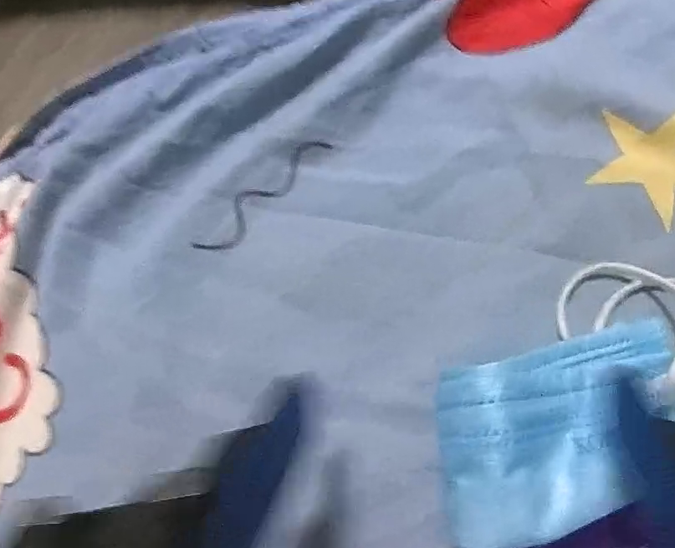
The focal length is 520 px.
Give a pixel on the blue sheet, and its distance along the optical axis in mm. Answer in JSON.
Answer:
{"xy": [376, 198], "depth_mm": 177}

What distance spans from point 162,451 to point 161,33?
0.639 metres

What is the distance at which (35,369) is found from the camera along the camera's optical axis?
0.583 feet

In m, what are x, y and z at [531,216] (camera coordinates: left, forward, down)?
(-0.064, 0.161, -0.019)

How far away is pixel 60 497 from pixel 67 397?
37mm

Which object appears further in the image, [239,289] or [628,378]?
[239,289]

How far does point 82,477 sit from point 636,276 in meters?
0.202

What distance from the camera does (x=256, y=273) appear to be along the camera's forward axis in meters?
0.175

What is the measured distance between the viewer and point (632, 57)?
175 mm

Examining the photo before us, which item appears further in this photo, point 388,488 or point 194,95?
point 194,95

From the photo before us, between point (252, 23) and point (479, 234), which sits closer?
point (479, 234)

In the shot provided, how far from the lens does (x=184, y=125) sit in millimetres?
196

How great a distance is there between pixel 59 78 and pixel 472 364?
2.513ft

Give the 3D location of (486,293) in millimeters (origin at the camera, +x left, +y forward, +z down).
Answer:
(-46, 156, 6)

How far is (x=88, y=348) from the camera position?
176 mm

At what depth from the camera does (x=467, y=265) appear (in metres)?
0.161

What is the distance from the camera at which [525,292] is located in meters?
0.153

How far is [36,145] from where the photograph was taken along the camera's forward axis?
221 mm
